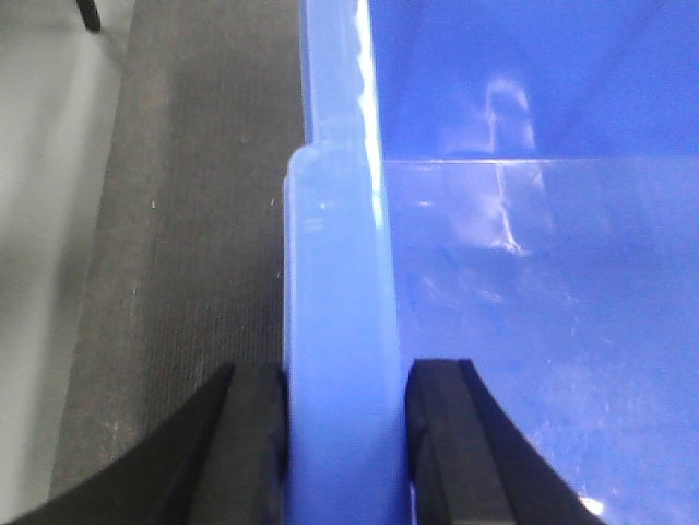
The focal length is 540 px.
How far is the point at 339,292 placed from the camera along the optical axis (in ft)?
0.34

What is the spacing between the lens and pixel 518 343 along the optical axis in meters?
0.29

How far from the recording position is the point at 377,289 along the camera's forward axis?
0.341 feet

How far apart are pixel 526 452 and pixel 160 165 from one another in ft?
1.13

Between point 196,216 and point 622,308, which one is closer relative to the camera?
point 622,308

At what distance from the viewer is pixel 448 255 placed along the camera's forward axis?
304mm

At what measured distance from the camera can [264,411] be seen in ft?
0.29

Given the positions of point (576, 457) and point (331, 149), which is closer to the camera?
point (331, 149)

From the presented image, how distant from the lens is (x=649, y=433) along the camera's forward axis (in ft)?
0.90

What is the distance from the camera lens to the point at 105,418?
0.991 ft

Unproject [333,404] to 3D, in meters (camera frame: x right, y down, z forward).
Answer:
(0.000, 0.029, 0.095)

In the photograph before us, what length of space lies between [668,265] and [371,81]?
27.0 centimetres

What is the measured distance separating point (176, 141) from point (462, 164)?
0.20m

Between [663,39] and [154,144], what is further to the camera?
[154,144]

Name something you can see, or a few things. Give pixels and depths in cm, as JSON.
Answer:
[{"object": "blue bin", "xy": [338, 360], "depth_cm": 9.8}, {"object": "conveyor", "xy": [197, 252], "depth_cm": 34.8}]

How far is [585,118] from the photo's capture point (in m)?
0.31

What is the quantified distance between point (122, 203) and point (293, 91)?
0.480 feet

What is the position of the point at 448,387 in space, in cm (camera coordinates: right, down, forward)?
(2.0, 2.5, 9.4)
